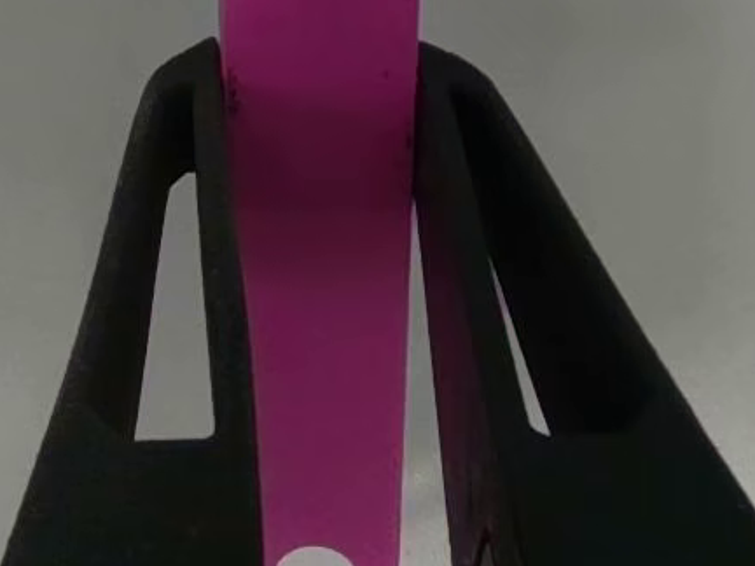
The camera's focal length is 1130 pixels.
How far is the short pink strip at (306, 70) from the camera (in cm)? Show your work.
Real span ≈ 2.0 cm
Endpoints: (222, 70), (416, 70)
Apparent span = 416 − 222 = 194 px
Depth = focal length × real span ÷ apparent span = 1130 × 2.0 ÷ 194 = 11.6 cm
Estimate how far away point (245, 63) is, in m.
0.117
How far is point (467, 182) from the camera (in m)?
0.106
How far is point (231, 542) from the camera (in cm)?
7.3
